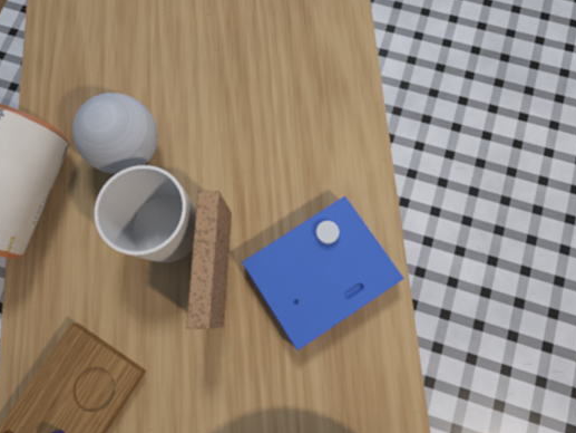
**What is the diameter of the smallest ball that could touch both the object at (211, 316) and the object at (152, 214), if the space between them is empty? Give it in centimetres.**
0.7

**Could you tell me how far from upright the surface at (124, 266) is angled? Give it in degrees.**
90

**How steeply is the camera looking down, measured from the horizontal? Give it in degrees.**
76

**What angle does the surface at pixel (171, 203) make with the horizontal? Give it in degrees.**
0

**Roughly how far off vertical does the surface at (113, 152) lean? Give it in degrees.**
38

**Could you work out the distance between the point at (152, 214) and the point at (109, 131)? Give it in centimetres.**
8.0

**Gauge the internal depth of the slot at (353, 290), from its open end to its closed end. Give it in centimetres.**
0.4

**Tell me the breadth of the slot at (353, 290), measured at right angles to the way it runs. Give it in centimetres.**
0.7

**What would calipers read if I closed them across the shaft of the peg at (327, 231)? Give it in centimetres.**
1.8

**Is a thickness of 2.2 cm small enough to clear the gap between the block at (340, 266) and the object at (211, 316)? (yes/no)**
No

